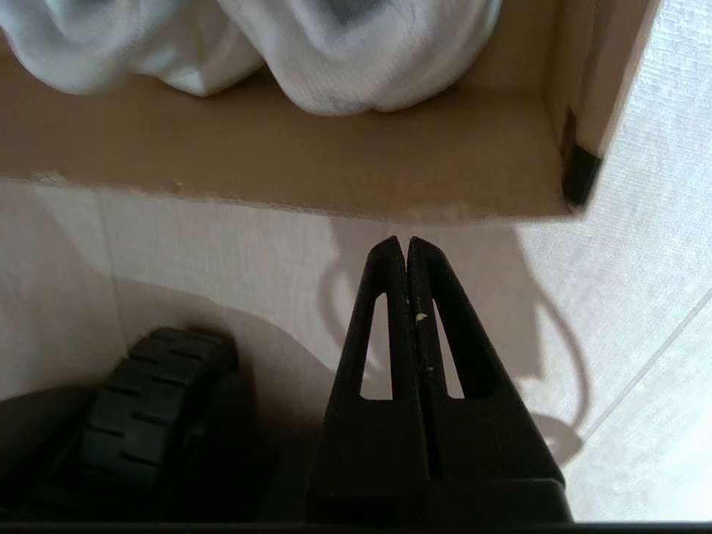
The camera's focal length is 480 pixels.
**Question:** Range to pixel (x=86, y=225), in m? Tell me briefly.
**Answer:** Pixel (x=86, y=225) sits about 0.357 meters away.

**Question:** Estimate the camera's range to pixel (x=636, y=299). Give it in m. Tell me briefly.
**Answer:** Estimated at 0.296 meters.

**Question:** Compute the norm of the vector from pixel (x=671, y=352) to pixel (x=86, y=225). Give it in m. Tell me briefly.
**Answer:** Around 0.423 meters.

